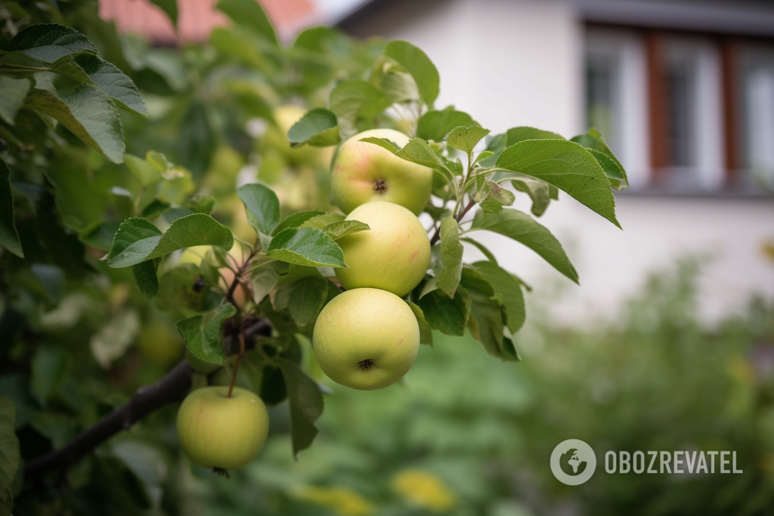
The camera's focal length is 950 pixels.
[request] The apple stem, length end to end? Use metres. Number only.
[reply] 0.055
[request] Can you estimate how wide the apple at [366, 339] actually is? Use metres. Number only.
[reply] 0.068
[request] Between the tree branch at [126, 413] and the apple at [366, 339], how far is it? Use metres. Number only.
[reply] 0.238
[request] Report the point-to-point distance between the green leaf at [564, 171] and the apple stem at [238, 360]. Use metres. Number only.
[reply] 0.265
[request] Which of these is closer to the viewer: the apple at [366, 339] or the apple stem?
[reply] apple
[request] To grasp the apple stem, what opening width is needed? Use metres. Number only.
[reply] 0.003
